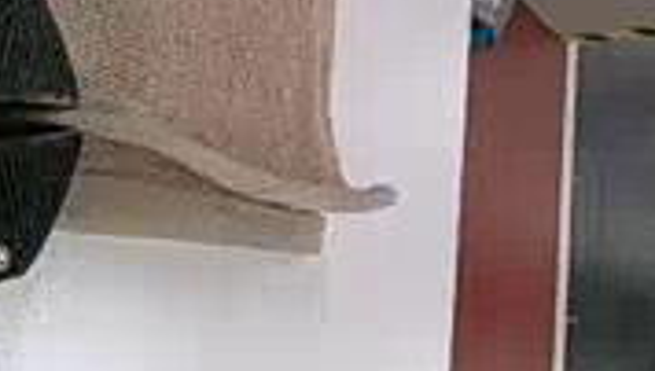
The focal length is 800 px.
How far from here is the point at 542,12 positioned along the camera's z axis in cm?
262.5

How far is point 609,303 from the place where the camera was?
3.321 metres

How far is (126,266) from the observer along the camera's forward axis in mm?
244

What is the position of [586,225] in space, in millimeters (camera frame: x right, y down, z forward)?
(1013, 154, 3121)

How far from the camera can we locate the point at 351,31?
1.135 ft

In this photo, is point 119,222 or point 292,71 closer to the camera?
point 119,222

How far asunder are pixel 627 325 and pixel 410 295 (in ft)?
11.325

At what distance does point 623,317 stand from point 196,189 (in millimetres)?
3516

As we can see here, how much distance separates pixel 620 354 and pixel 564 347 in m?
0.692

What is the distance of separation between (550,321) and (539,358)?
0.153m

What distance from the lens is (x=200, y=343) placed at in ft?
0.884

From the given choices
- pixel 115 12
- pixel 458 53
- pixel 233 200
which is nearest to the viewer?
pixel 115 12

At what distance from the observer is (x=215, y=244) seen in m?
0.274

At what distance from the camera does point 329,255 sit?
0.329 m

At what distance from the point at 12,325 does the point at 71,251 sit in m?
0.025

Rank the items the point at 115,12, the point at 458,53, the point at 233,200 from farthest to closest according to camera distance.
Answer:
1. the point at 458,53
2. the point at 233,200
3. the point at 115,12

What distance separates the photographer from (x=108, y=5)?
0.235m

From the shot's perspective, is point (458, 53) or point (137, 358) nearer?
point (137, 358)

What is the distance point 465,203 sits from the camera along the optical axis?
224.8 cm

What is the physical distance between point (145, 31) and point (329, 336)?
147mm

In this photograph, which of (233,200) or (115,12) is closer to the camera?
(115,12)

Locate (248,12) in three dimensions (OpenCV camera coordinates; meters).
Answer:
(-0.029, -0.063, 0.285)

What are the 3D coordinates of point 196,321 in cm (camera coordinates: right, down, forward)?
(-4.3, 4.4, 26.8)
